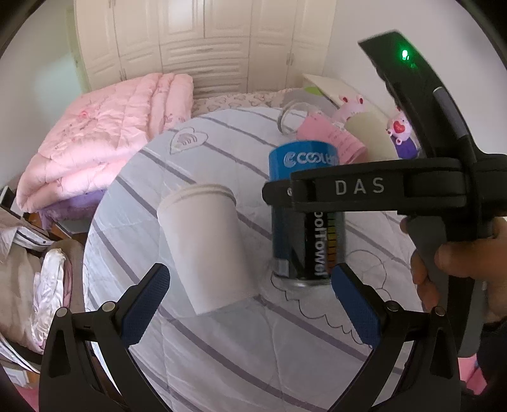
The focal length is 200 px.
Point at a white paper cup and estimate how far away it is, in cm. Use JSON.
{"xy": [206, 244], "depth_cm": 13.4}
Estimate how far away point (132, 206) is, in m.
0.21
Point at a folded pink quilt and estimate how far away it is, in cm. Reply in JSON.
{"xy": [105, 139], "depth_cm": 54.5}
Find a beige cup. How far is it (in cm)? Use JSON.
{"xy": [371, 136], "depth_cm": 23.1}
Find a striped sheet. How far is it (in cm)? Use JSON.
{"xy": [222, 349], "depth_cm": 13.3}
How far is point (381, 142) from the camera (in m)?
0.22
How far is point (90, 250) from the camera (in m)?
0.17
